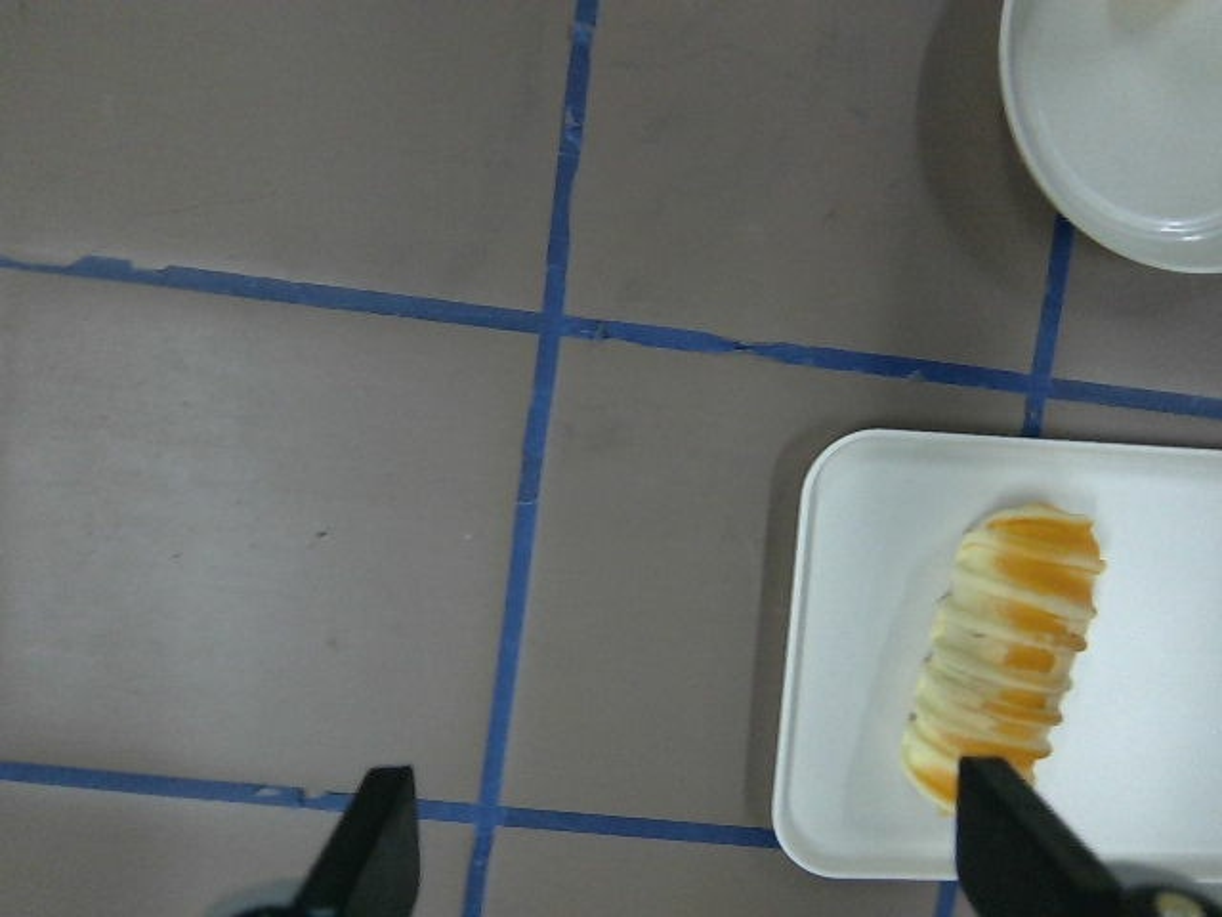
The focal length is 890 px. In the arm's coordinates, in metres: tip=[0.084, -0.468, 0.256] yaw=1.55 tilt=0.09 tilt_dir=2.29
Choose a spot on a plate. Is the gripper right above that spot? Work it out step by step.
Plate: at (892, 497)
Where the gripper would land: (606, 559)
Error right in the image ≈ 0.138 m
Error up in the image ≈ 0.027 m
Image right, in the arm's axes = (cos(yaw), sin(yaw)) = (cos(1.55), sin(1.55)) = (0.021, 1.000)
Image up, in the arm's axes = (-sin(yaw), cos(yaw)) = (-1.000, 0.021)
Move = error right × image right + error up × image up = 0.138 × (0.021, 1.000) + 0.027 × (-1.000, 0.021) = (-0.024, 0.139) m
Target = tip + move = (0.084, -0.468) + (-0.024, 0.139) = (0.060, -0.329) m
Length of the move = √((-0.024)² + 0.139²) = 0.141 m
Lined up (within 0.02 m)? 0.141 ≥ 0.02, so no
